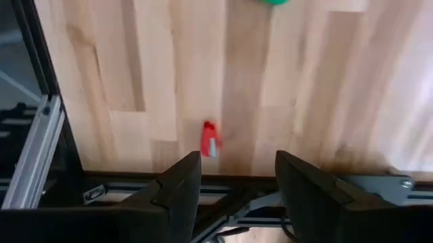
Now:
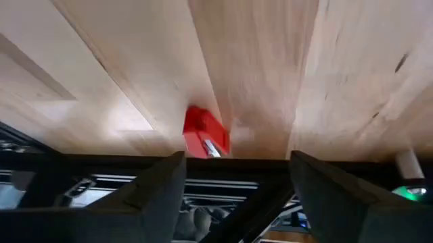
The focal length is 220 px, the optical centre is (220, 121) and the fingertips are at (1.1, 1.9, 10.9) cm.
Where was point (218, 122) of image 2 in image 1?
[218, 134]
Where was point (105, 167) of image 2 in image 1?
[120, 178]
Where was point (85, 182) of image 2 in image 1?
[100, 188]
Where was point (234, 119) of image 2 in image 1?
[226, 134]
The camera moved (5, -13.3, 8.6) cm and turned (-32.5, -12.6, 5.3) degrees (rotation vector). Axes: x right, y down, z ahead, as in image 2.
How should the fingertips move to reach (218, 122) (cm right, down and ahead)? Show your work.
Same point in image 1: (218, 134)
Lens distortion: small
Without the rotation = (218, 134) rotated by (32.5, 12.6, -5.3) degrees = (267, -6)
Disparity in y = -6 - 122 = -128 px
Pixels from centre = -6 - 121 = -127 px
Depth = (focal length × move down - pixels from centre × move ahead) / disparity = (220 × (-13.3) - (-127) × 8.6) / (-128) = (-2926 - (-1092.2)) / (-128) = -1833.8 / (-128) = 14.3 cm
Right of the camera = (x - centre x) × depth / focal length = (218 - 220) × 14.3 / 220 = -0.1 cm
Down from the camera = (y - centre y) × depth / focal length = (122 - 121) × 14.3 / 220 = 0.1 cm
From the fingertips = (right, down, depth) - fingertips = (-0.1, 0.1, 14.3) - (1.1, 1.9, 10.9) = (-1.2, -1.8, 3.4) cm
Between the fingers? no
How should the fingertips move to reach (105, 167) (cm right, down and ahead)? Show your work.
Same point in image 1: (120, 178)
Lens distortion: small
Without the rotation = (120, 178) rotated by (32.5, 12.6, -5.3) degrees = (174, 56)
Disparity in y = 56 - 167 = -111 px
Pixels from centre = 56 - 121 = -65 px
Depth = (focal length × move down - pixels from centre × move ahead) / disparity = (220 × (-13.3) - (-65) × 8.6) / (-111) = (-2926 - (-559)) / (-111) = -2367 / (-111) = 21.3 cm
Right of the camera = (x - centre x) × depth / focal length = (105 - 220) × 21.3 / 220 = -11.1 cm
Down from the camera = (y - centre y) × depth / focal length = (167 - 121) × 21.3 / 220 = 4.5 cm
From the fingertips = (right, down, depth) - fingertips = (-11.1, 4.5, 21.3) - (1.1, 1.9, 10.9) = (-12.2, 2.6, 10.4) cm
Between the fingers? no
